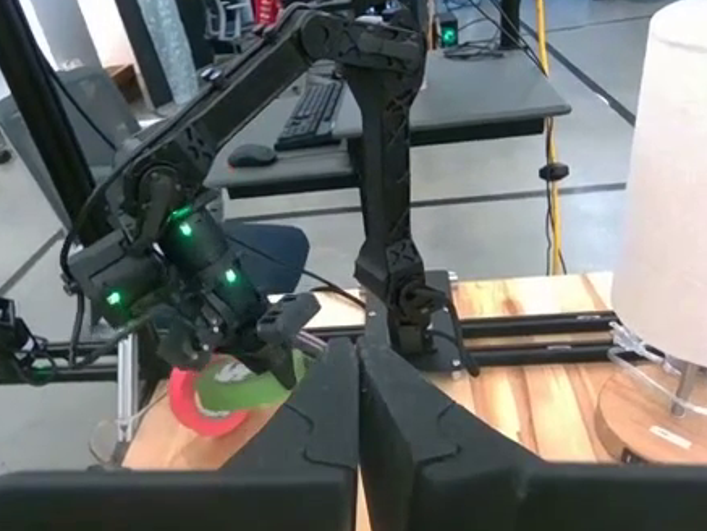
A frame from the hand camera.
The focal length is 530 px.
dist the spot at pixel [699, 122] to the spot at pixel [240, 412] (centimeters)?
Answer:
about 51.4 centimeters
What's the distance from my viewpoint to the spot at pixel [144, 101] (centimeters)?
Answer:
about 513.2 centimeters
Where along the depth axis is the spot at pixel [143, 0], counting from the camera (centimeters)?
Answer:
about 477.9 centimeters
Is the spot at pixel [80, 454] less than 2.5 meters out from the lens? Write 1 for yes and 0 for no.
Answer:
1
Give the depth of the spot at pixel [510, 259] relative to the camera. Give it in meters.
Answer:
about 2.354 meters
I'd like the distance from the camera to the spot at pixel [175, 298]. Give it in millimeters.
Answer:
about 462 millimeters
